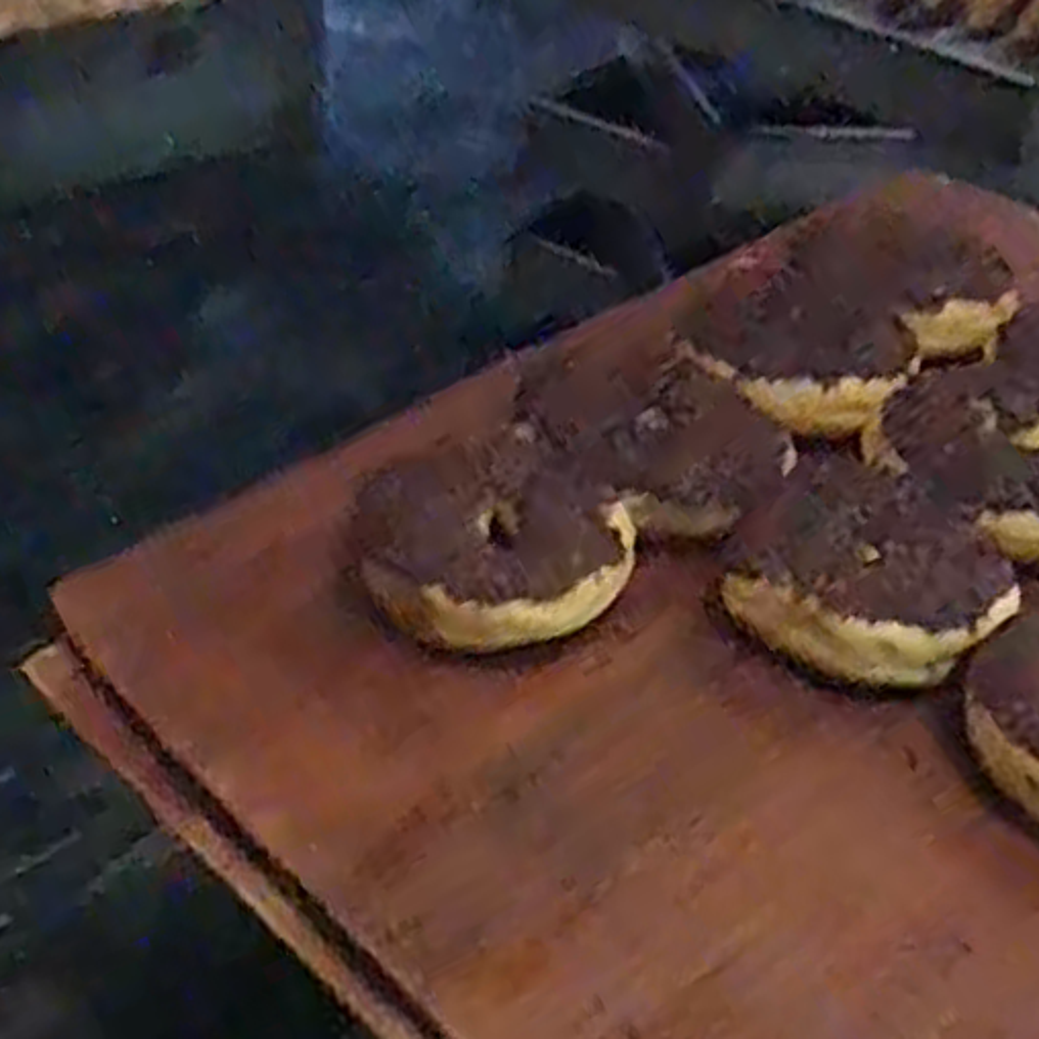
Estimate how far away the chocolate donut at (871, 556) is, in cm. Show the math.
Opposite edges: (753, 513), (950, 674)
Physical span ≈ 8.7 cm
Span in pixels = √((950 − 753)² + (674 − 513)²) = 254 px
Focal length ≈ 1350 px
Depth = focal length × physical span / span in pixels = 1350 × 8.7 / 254 = 46.2 cm
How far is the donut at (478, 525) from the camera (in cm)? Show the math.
Opposite edges: (352, 536), (637, 536)
Physical span ≈ 9.7 cm
Span in pixels = 637 − 352 = 285 px
Depth = focal length × physical span / span in pixels = 1350 × 9.7 / 285 = 45.9 cm
